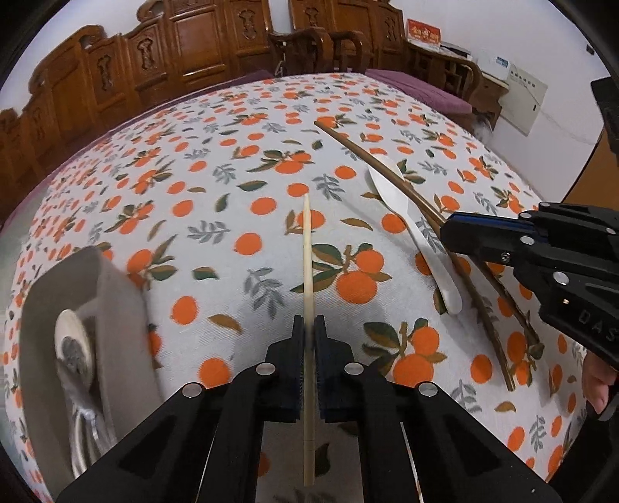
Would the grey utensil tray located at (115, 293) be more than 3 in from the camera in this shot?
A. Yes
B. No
A. Yes
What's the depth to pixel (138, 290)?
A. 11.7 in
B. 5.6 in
B. 5.6 in
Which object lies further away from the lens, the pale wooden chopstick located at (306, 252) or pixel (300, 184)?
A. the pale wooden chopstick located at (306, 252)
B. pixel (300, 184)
B. pixel (300, 184)
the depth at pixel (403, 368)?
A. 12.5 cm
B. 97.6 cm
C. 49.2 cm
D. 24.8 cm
A. 12.5 cm
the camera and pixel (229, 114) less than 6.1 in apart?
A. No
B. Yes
A. No
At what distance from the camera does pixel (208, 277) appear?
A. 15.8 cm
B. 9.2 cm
A. 15.8 cm
